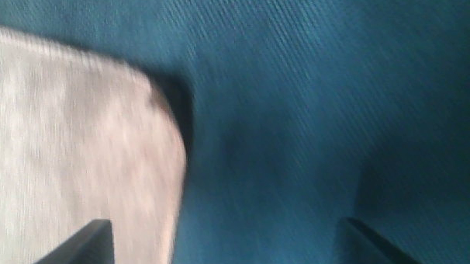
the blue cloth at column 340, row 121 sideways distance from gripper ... right 4.1 cm
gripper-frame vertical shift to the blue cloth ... up 3.3 cm
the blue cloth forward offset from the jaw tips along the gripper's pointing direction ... 2.7 cm
